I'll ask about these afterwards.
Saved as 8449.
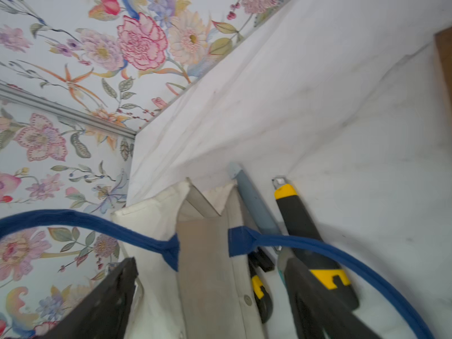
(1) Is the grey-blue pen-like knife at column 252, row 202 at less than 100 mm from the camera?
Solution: No
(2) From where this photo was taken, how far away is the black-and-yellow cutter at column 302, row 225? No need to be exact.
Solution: ~255 mm
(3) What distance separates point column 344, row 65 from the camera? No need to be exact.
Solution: ~273 mm
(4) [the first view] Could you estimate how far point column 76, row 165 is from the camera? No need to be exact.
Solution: ~681 mm
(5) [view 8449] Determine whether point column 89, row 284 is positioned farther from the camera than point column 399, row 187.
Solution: Yes
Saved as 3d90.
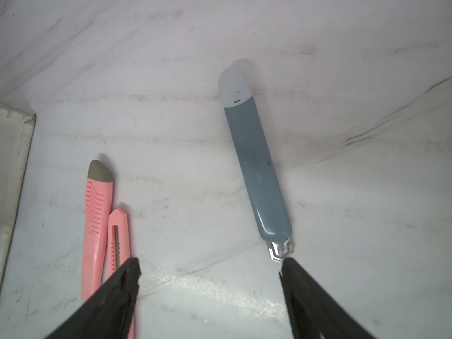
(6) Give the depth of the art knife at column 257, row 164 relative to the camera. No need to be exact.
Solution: ~167 mm
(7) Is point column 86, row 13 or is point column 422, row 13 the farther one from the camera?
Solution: Point column 86, row 13
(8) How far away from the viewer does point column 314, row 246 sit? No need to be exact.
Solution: ~171 mm
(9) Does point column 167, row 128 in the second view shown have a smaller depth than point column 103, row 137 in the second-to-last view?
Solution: Yes
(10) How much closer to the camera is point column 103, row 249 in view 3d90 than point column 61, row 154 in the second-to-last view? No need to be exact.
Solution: 440 mm
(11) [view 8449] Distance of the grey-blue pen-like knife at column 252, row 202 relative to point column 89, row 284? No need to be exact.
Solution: ~716 mm
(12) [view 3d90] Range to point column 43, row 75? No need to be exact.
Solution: ~236 mm
